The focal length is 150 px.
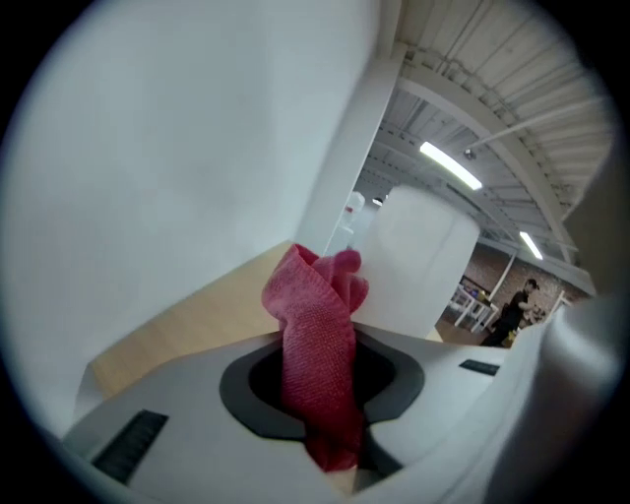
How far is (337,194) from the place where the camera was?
1.181 metres

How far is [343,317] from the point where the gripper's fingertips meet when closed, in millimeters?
38

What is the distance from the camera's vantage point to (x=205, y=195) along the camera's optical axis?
0.274 metres

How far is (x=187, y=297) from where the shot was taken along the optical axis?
30.8 centimetres

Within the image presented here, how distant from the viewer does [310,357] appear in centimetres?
6.6

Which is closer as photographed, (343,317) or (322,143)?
(343,317)

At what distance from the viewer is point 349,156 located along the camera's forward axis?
1066mm

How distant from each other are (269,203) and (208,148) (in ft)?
1.132

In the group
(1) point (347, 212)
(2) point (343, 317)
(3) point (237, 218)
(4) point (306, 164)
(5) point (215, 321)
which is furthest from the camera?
(1) point (347, 212)

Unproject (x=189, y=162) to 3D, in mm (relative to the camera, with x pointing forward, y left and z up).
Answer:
(203, 238, 164)

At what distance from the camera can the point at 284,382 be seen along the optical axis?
64 mm

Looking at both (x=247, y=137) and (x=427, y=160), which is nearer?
(x=247, y=137)

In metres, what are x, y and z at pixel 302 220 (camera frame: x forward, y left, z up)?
(1.177, 0.107, 0.233)

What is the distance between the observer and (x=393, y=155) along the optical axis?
11.710ft

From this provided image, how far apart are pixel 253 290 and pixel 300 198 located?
649mm

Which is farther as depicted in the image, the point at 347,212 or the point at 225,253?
the point at 347,212

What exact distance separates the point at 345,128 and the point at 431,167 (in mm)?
3115

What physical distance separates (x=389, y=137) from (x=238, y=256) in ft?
12.838

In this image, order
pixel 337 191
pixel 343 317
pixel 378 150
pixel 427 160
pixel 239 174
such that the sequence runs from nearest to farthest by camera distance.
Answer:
1. pixel 343 317
2. pixel 239 174
3. pixel 337 191
4. pixel 427 160
5. pixel 378 150

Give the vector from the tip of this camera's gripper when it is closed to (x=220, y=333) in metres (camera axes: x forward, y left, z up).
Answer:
(0.168, 0.227, -0.138)

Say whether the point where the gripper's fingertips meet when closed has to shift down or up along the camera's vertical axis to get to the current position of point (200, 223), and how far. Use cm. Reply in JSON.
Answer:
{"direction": "up", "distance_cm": 11.4}

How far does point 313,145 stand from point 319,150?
0.424 feet

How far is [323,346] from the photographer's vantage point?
0.224 ft

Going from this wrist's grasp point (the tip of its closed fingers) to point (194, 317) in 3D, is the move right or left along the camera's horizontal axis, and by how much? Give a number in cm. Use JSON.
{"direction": "left", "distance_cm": 29.6}

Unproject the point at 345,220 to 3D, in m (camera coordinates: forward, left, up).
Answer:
(1.992, -0.398, 0.397)

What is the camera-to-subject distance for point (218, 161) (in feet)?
0.868

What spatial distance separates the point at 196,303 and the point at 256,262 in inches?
12.38
